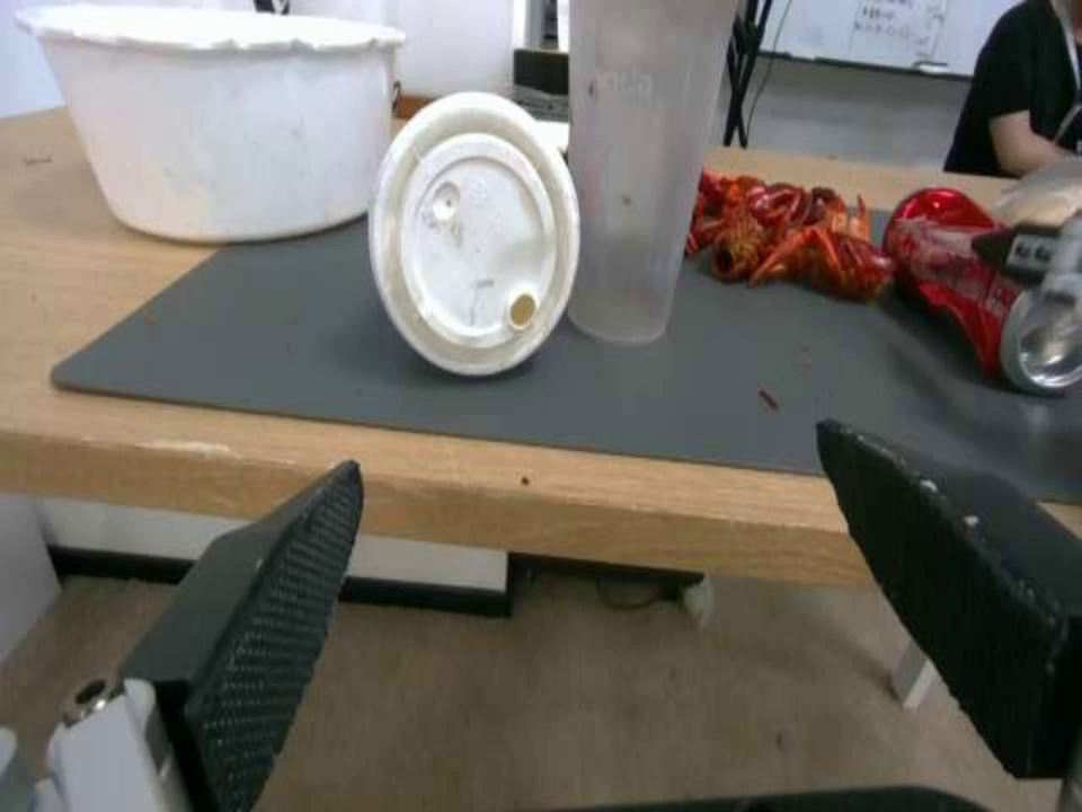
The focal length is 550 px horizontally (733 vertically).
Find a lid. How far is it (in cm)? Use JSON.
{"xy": [475, 212], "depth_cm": 22.0}
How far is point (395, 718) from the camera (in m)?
0.975
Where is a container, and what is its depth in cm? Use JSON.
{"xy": [231, 125], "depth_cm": 30.9}
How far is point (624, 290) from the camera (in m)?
0.274
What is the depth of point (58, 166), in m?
0.433
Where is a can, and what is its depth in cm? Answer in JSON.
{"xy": [1023, 331], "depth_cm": 27.1}
